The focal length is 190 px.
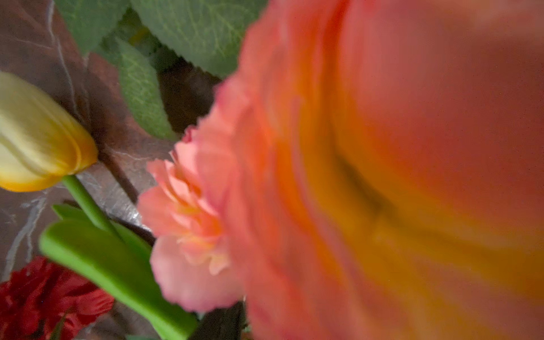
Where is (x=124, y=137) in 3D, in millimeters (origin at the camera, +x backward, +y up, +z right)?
(-99, 15, -76)

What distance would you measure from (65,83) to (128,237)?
7.8 centimetres

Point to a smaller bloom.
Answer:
(188, 235)

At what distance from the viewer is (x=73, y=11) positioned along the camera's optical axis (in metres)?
0.064

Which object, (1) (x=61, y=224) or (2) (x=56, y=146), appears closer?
(1) (x=61, y=224)

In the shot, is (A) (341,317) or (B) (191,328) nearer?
(A) (341,317)

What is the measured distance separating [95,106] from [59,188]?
46 millimetres

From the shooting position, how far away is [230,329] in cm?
7.3

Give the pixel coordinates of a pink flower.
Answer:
(382,176)

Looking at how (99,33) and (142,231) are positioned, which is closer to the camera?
(99,33)

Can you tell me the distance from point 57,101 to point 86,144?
3.1 cm

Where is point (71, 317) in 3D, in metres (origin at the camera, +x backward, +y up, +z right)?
(-0.100, -0.073, -0.105)

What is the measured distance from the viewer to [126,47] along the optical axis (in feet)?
0.209

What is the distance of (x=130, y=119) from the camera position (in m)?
0.097

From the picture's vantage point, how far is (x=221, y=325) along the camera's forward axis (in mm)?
62

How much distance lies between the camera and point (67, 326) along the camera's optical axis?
0.336 ft

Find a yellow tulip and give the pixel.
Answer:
(35, 138)

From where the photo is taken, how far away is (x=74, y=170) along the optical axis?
0.085 metres

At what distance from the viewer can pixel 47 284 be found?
0.093m
